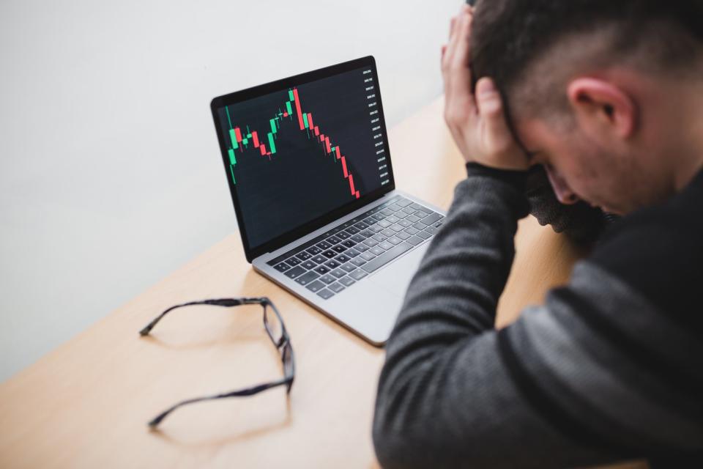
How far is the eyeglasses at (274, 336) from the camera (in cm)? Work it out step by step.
Edge pixels: (147, 423), (292, 386)
Physical size ≈ 19.7 cm
Size in pixels = sqrt((292 - 147)^2 + (423 - 386)^2) = 150 px
Focal length ≈ 520 px
Depth = focal length * physical size / size in pixels = 520 * 19.7 / 150 = 68.3 cm
